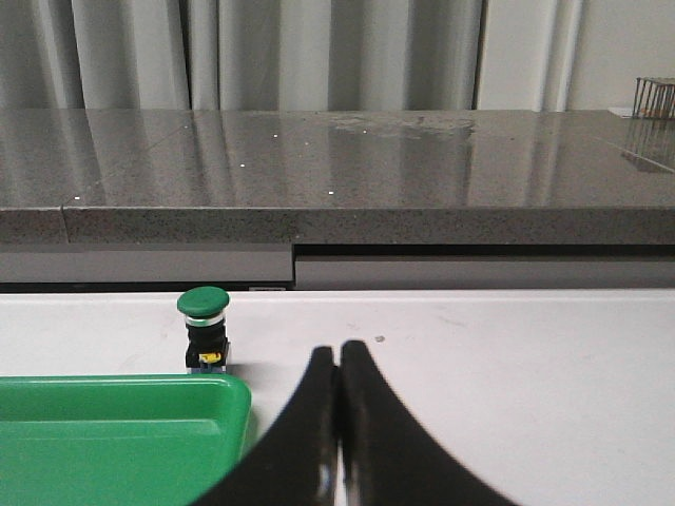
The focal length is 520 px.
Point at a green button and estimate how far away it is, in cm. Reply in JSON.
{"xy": [205, 300], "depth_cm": 39.5}
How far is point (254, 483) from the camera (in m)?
0.065
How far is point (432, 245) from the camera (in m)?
0.558
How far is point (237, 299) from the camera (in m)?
0.551
